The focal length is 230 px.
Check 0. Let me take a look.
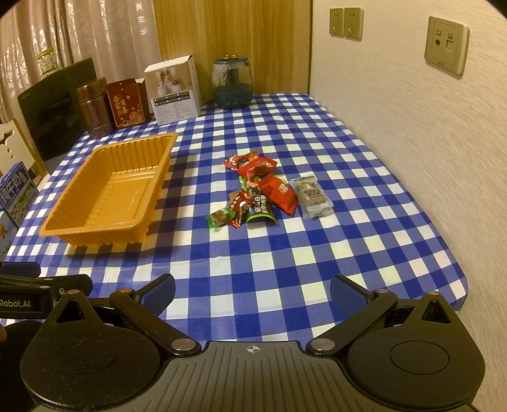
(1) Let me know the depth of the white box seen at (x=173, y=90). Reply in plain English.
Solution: Seen from the camera, the white box seen at (x=173, y=90) lies at a depth of 23.1 inches.
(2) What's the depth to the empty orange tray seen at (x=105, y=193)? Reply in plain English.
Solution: As far as I can tell, the empty orange tray seen at (x=105, y=193) is 17.1 inches from the camera.
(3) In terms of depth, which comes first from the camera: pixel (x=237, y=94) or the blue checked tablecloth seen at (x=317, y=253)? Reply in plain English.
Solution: Of pixel (x=237, y=94) and the blue checked tablecloth seen at (x=317, y=253), the one in front from the camera's view is the blue checked tablecloth seen at (x=317, y=253).
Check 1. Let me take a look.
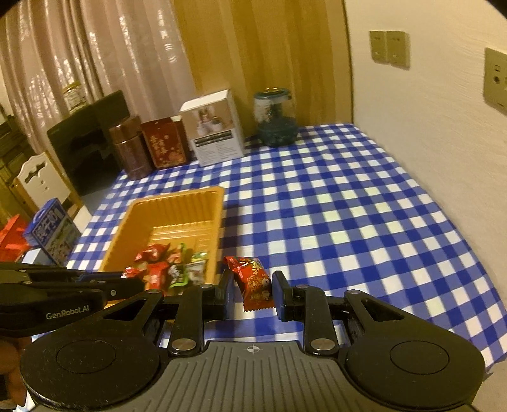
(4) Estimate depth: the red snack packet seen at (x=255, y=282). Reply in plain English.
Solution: The red snack packet seen at (x=255, y=282) lies at roughly 5.5 inches from the camera.
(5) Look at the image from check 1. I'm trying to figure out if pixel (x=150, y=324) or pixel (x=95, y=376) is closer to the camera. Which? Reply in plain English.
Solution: Between pixel (x=150, y=324) and pixel (x=95, y=376), the one that comes first in depth is pixel (x=95, y=376).
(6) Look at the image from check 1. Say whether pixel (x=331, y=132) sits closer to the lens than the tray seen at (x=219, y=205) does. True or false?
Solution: false
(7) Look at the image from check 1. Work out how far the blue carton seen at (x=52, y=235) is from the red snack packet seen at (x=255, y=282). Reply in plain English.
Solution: A string stretched from the blue carton seen at (x=52, y=235) to the red snack packet seen at (x=255, y=282) would measure 41.4 inches.
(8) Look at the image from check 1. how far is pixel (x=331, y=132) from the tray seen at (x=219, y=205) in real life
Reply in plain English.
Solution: The distance of the tray seen at (x=219, y=205) from pixel (x=331, y=132) is about 19.6 inches.
